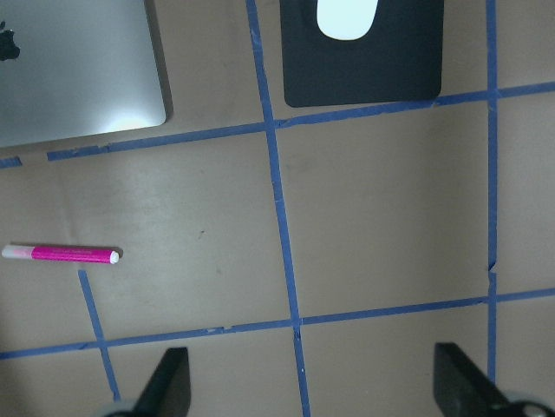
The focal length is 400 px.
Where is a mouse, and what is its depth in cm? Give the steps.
Position in the image: (343, 19)
Edges: (316, 20), (373, 20)
Size in pixels = 373 - 316 = 57 px
Actual size ≈ 5.6 cm
Depth = focal length · actual size / size in pixels = 400 · 5.6 / 57 = 39.3 cm
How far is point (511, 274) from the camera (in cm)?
47.8
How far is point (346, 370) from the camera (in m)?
0.515
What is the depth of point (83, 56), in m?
0.416
